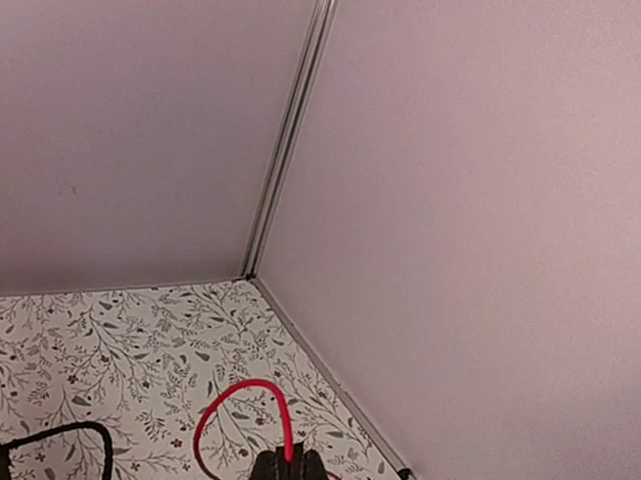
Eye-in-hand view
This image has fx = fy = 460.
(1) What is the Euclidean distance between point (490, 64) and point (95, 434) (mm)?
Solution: approximately 793 mm
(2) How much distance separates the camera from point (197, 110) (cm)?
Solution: approximately 86.2 cm
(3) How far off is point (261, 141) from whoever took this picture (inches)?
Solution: approximately 38.7 in
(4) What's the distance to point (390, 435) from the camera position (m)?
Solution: approximately 0.780 m
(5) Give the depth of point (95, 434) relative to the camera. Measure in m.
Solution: approximately 0.594 m
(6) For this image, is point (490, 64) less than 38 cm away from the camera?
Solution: no
